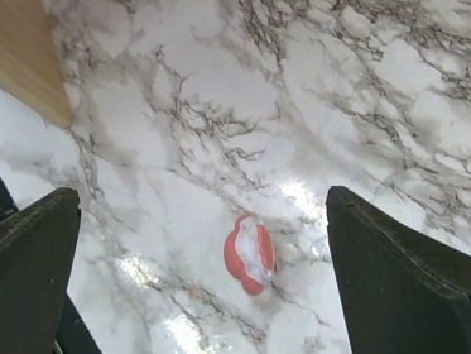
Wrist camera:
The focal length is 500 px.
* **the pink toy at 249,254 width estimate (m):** 0.042
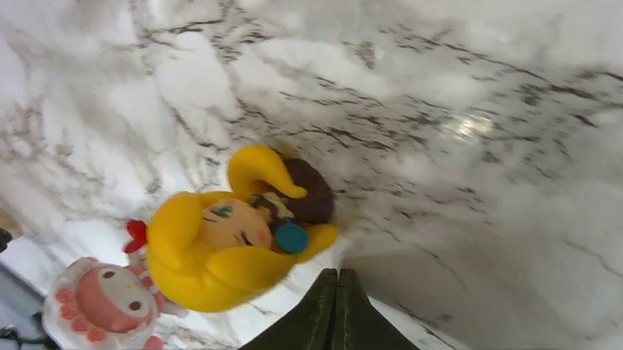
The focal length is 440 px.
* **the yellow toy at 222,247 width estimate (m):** 0.032
